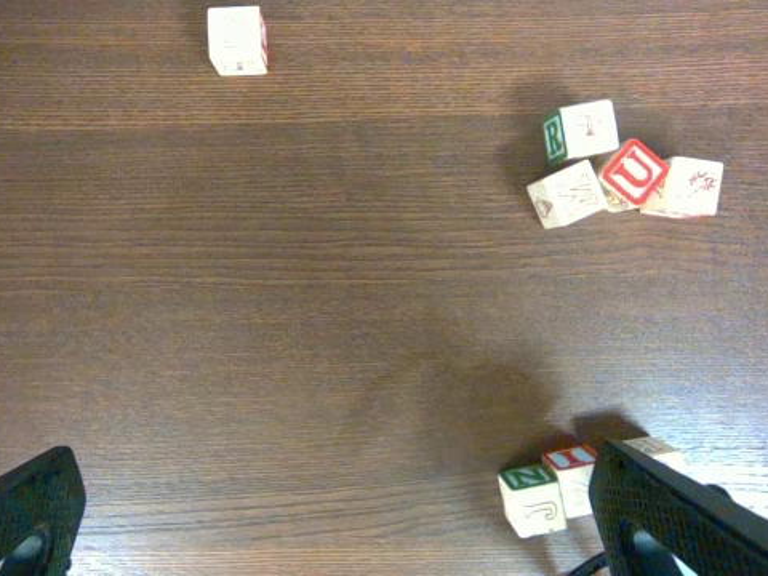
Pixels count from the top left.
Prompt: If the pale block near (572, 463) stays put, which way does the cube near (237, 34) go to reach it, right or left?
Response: right

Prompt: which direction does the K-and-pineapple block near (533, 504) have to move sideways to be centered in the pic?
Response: left

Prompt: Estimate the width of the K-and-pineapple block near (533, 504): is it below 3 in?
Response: yep

